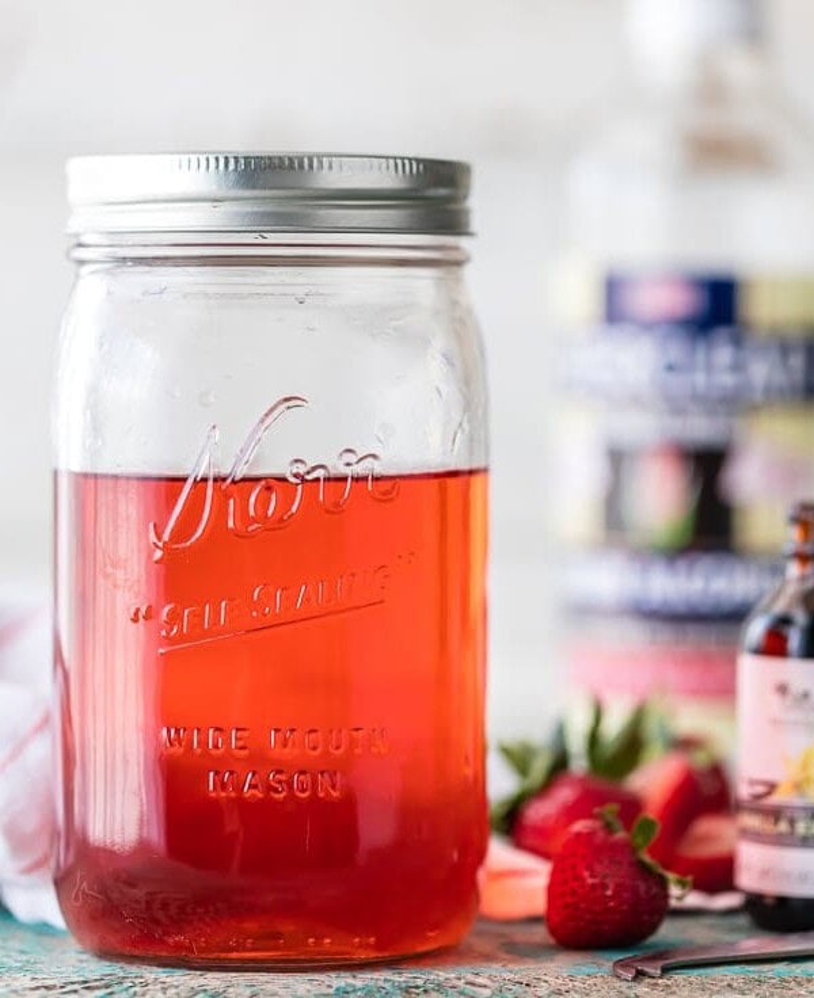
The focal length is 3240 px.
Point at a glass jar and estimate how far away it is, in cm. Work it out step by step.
Pixel: (267, 562)
Edges: (267, 155), (267, 963)
Apparent size = 963 - 155 = 808 px
Actual size ≈ 17.6 cm
Depth = focal length * actual size / apparent size = 3240 * 17.6 / 808 = 70.6 cm
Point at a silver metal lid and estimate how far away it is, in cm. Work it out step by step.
Pixel: (266, 193)
Edges: (68, 193), (467, 195)
Apparent size = sqrt((467 - 68)^2 + (195 - 193)^2) = 399 px
Actual size ≈ 8.6 cm
Depth = focal length * actual size / apparent size = 3240 * 8.6 / 399 = 69.8 cm
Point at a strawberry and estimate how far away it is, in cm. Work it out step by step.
Pixel: (607, 884)
Edges: (588, 948), (642, 815)
Apparent size = sqrt((642 - 588)^2 + (948 - 815)^2) = 144 px
Actual size ≈ 3.3 cm
Depth = focal length * actual size / apparent size = 3240 * 3.3 / 144 = 74.2 cm
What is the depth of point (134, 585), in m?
0.708
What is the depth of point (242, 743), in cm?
69.7
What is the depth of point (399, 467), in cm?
70.8
